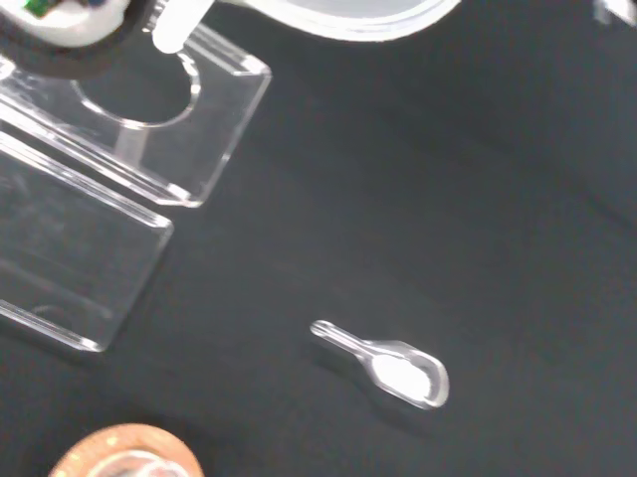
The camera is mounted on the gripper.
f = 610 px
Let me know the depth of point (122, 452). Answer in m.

About 0.307 m.

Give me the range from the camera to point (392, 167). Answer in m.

About 0.514 m.

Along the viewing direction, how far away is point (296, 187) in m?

About 0.459 m.

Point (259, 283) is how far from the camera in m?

About 0.412 m.

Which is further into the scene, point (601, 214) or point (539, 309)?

Point (601, 214).

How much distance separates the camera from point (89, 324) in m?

About 0.351 m.

